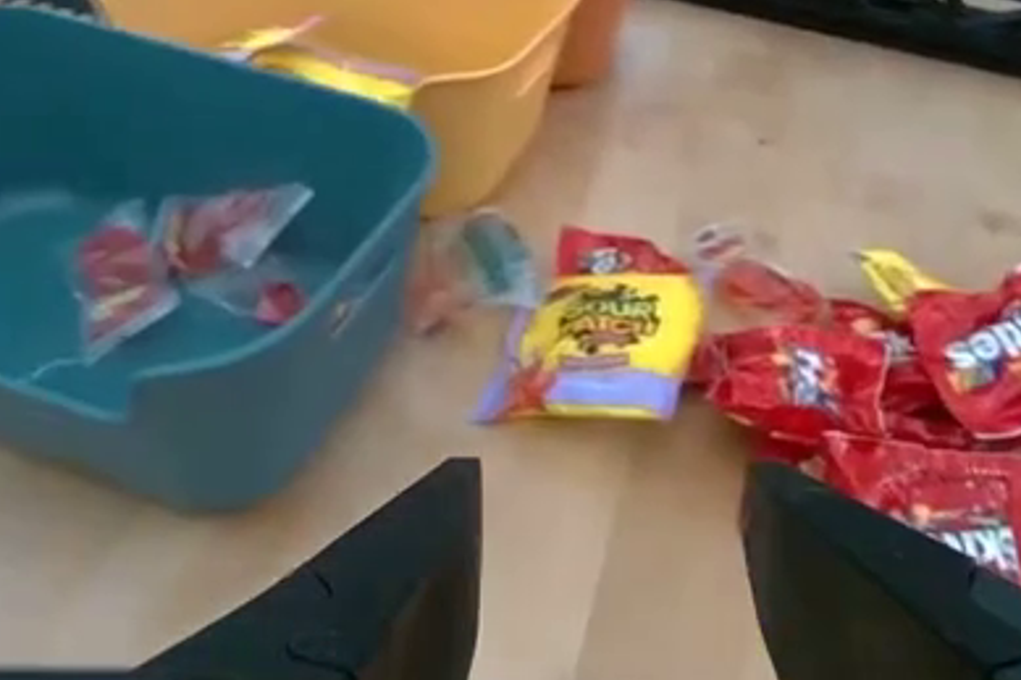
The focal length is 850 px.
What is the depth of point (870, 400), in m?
0.31
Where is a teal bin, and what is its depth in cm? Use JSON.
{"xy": [11, 116], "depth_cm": 33.1}
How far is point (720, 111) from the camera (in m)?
0.51
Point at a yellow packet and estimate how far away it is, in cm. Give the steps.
Pixel: (602, 347)
Edge pixels: (506, 348), (693, 345)
Size in pixels = √((693 - 506)² + (348 - 345)²) = 187 px
True size ≈ 7.3 cm
Distance = focal length · true size / size in pixels = 850 · 7.3 / 187 = 33.2 cm
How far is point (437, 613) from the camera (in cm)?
7.7
